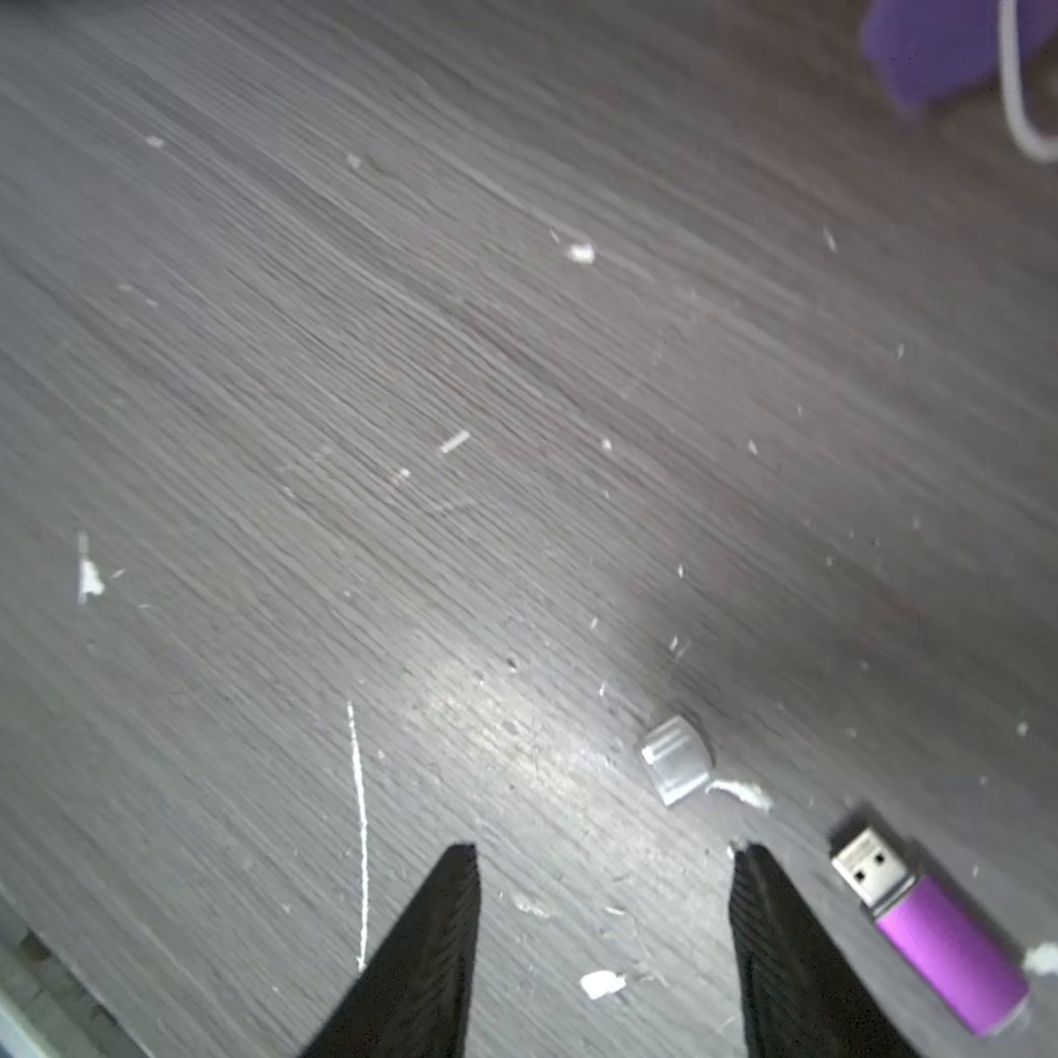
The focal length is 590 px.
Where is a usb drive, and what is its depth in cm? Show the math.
Position in the image: (967, 967)
Opposite edges: (902, 956), (957, 905)
Apparent span = √((957 − 902)² + (956 − 905)²) = 75 px
True span ≈ 1.6 cm
Distance = focal length × true span / apparent span = 590 × 1.6 / 75 = 12.6 cm
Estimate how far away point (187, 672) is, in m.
0.178
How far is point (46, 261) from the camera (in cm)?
18.8
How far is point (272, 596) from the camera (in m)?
0.172
